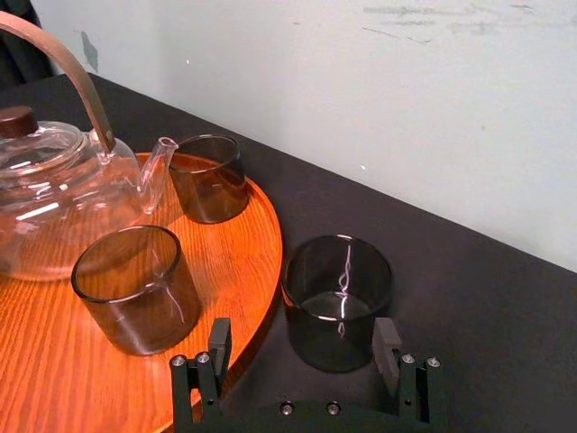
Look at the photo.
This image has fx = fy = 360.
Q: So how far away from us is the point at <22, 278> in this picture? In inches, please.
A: It's 10.8 in away.
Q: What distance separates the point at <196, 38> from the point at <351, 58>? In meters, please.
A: About 0.243 m.
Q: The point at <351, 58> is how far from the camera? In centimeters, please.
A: Depth: 32.6 cm.
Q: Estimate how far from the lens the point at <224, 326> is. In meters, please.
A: 0.167 m or so.
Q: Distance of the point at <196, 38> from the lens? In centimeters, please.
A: About 46.3 cm.
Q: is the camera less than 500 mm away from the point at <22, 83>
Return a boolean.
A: False
